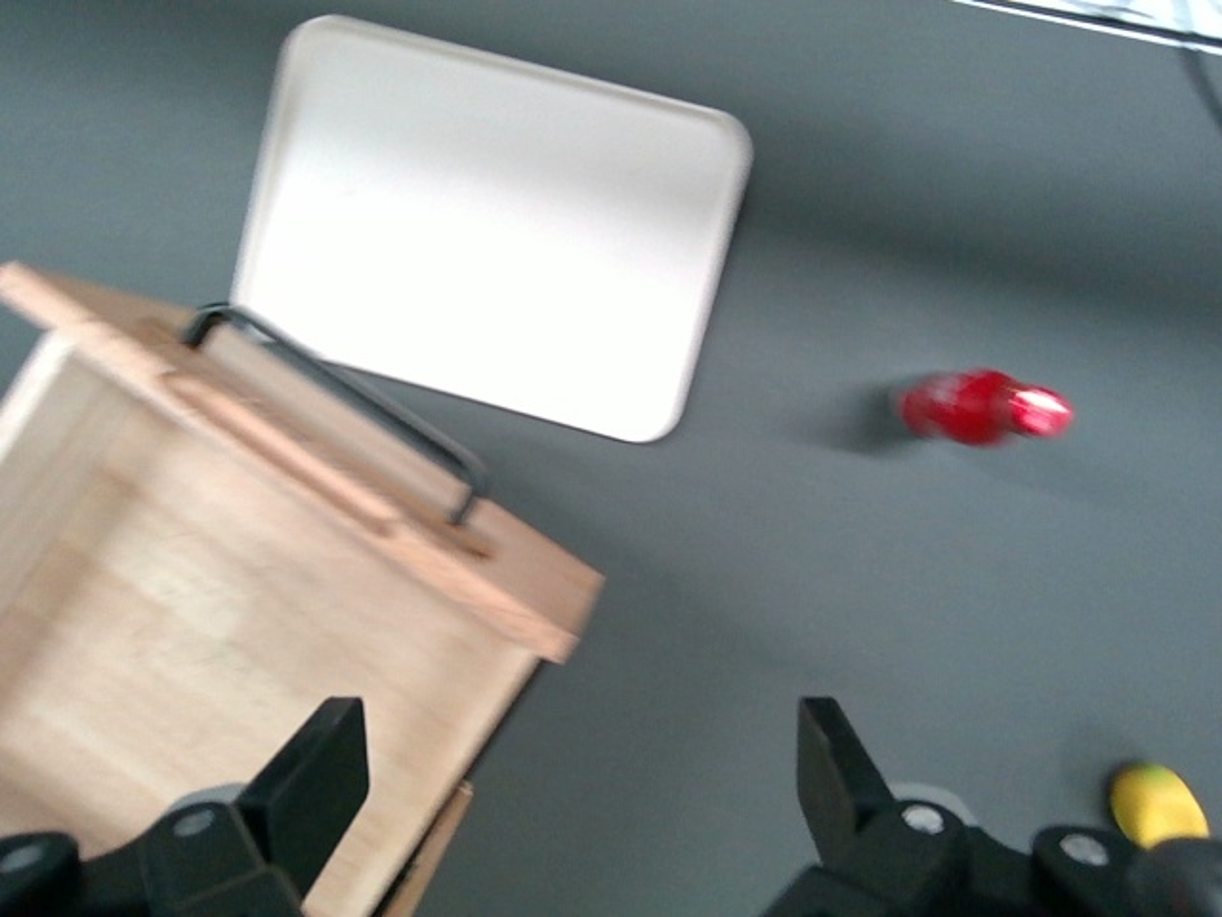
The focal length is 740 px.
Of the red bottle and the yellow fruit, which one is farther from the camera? the yellow fruit
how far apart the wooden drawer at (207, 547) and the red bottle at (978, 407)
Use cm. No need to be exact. 47 centimetres
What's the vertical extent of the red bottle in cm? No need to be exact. 19 centimetres
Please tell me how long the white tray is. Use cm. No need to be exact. 39 centimetres
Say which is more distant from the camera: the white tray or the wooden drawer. the white tray
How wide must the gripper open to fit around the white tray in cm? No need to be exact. 27 centimetres
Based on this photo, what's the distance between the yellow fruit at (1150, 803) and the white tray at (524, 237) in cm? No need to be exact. 67 centimetres
